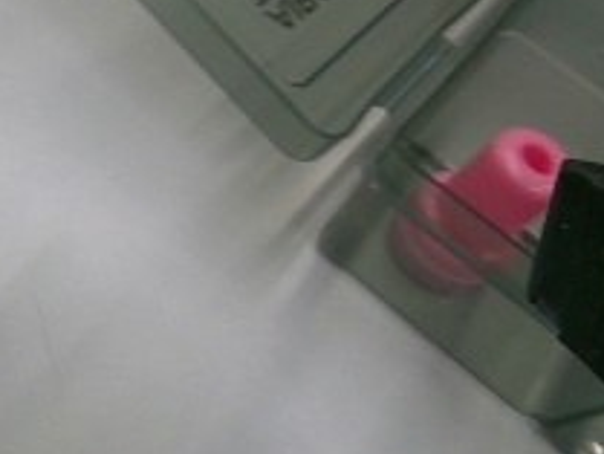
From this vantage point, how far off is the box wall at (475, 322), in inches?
around 5.4 inches
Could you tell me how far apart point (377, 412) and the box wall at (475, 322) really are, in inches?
around 1.1 inches
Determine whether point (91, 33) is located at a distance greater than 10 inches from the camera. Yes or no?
no
